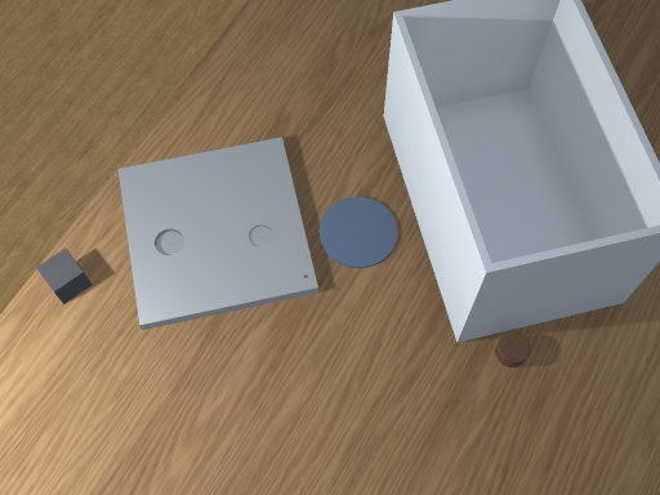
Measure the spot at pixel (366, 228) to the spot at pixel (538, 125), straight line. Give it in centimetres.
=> 27.3
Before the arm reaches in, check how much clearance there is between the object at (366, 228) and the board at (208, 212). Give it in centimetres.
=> 1.7
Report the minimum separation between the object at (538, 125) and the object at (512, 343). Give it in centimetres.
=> 0.8
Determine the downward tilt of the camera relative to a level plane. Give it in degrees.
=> 65
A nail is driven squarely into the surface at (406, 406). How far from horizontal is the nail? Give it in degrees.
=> 90
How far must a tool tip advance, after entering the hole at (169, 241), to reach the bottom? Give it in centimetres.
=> 0.8
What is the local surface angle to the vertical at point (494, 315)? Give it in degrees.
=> 0
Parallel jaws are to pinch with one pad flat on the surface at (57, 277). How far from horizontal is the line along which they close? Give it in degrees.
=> 90
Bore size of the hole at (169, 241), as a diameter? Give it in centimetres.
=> 3.6
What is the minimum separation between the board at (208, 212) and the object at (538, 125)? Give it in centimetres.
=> 14.0
